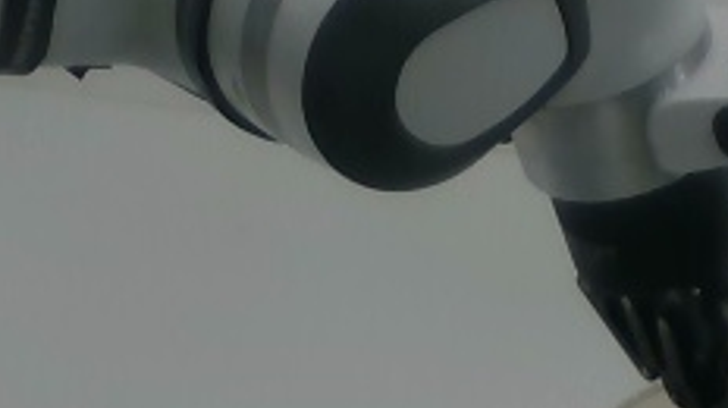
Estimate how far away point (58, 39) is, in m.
0.707
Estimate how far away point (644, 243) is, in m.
0.756
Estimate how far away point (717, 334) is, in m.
0.779
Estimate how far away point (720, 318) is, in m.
0.775
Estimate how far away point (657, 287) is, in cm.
76.8
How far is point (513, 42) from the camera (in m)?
0.655
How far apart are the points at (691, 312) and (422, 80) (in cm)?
20.1
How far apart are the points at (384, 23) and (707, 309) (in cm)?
21.8
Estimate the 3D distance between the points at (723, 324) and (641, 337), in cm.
5.8
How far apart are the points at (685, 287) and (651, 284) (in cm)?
1.4
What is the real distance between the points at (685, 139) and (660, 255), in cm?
5.9
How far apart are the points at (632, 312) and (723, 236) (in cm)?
6.6
